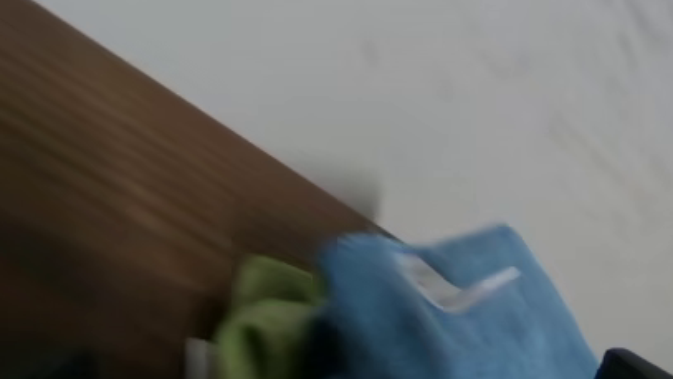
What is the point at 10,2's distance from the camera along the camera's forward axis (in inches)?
7.26

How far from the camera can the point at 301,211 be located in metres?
0.241

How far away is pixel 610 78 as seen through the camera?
0.257 metres

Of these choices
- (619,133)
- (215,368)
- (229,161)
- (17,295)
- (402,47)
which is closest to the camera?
(17,295)

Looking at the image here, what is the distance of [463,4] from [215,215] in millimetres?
139

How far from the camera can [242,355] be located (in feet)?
0.534

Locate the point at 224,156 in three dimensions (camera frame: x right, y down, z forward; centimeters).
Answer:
(-4.6, -1.4, 22.3)

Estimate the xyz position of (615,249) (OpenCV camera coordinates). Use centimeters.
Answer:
(18.4, 3.9, 35.0)

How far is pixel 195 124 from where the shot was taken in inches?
8.66

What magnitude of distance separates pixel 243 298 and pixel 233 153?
7.0 cm

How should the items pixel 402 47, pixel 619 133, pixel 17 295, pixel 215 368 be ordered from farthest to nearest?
pixel 619 133
pixel 402 47
pixel 215 368
pixel 17 295

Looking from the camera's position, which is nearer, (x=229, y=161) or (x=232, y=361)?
(x=232, y=361)

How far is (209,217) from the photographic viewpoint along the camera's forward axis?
201 millimetres

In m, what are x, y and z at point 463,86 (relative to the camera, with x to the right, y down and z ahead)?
(0.063, -0.051, 0.263)

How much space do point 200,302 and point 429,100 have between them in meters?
0.152

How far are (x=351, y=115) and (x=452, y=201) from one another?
3.46 inches

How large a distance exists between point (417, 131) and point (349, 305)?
150 millimetres

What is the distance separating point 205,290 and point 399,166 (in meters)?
0.148

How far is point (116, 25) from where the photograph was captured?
0.794 ft

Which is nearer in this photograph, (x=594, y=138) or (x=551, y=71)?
(x=551, y=71)

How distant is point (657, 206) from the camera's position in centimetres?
32.0

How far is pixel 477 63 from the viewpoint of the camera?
0.833ft

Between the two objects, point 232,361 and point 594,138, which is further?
point 594,138
